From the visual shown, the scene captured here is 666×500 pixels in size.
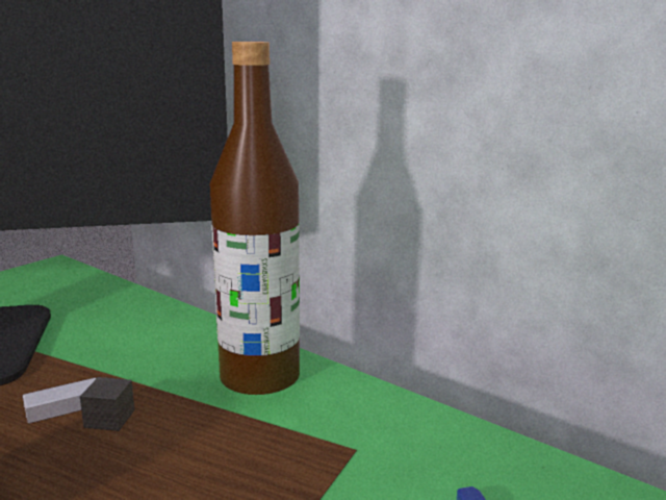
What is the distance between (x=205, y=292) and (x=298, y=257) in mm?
415

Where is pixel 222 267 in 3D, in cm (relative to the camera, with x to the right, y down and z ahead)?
(-9.5, 1.5, 55.7)

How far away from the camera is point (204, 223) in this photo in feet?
3.01

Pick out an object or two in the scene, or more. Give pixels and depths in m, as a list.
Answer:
- bottle (255, 240): 0.538 m
- cube (107, 403): 0.521 m
- block (54, 401): 0.542 m

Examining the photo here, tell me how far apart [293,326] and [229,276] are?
77mm

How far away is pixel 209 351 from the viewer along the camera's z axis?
2.174 ft

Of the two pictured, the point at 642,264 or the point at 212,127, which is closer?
the point at 642,264

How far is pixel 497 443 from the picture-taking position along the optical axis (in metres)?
0.52

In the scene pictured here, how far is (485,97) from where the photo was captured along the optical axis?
2.016ft

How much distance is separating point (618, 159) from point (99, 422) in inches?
19.06

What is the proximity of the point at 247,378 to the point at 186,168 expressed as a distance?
0.21 meters

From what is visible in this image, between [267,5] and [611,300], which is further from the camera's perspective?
[267,5]

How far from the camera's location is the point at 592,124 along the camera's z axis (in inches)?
22.07

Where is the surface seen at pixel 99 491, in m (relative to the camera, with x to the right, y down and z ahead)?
(-0.165, 0.170, 0.461)

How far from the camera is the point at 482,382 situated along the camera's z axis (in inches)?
27.41

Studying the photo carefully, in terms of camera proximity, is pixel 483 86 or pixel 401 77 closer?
pixel 483 86

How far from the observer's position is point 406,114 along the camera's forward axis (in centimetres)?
67.2

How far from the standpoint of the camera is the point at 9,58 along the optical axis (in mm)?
579
